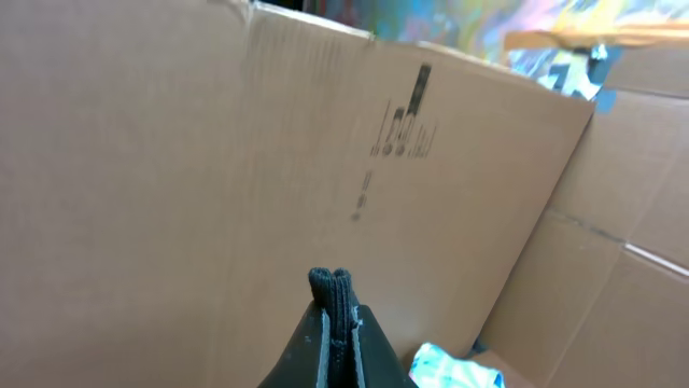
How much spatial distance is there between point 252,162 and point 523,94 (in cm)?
50.0

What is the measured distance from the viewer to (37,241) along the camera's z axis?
11.94 inches

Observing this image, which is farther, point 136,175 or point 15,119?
point 136,175

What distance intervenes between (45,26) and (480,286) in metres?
0.93

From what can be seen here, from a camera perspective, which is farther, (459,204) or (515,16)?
(515,16)

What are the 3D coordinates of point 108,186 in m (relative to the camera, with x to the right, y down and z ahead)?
(-0.215, -0.007, 0.314)

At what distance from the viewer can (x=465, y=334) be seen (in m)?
0.99

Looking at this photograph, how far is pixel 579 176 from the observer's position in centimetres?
85.2

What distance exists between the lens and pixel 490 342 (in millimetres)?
1068

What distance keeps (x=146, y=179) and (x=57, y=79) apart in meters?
0.10

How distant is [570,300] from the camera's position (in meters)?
0.87

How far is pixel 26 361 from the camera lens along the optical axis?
1.144ft

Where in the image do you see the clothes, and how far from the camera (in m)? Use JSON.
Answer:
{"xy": [450, 370], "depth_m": 0.718}

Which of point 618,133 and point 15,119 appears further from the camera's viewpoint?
point 618,133

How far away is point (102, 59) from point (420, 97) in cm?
35.9

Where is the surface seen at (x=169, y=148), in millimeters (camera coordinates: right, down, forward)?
(-165, -44, 327)

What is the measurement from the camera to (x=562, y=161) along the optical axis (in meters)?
0.84

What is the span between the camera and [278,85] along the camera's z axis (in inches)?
14.06
